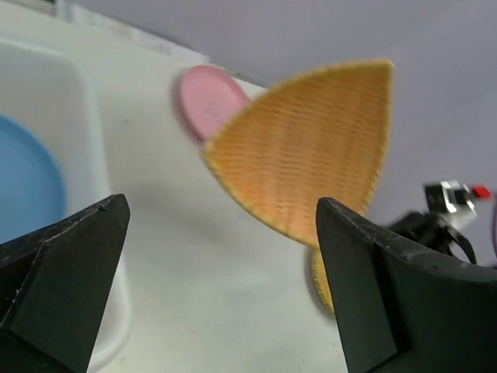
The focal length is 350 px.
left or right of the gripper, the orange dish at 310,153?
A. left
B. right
B. right
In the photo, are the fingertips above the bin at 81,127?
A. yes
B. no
B. no
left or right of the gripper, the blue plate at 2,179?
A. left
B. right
A. left
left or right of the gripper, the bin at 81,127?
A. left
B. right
A. left
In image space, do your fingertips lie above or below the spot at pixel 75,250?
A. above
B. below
A. above
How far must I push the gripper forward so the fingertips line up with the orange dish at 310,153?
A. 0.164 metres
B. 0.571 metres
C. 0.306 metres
A. 0.164 metres
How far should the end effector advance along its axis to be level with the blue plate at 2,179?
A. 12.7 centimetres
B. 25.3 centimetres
A. 12.7 centimetres
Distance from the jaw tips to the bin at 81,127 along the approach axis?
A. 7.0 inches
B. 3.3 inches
A. 7.0 inches
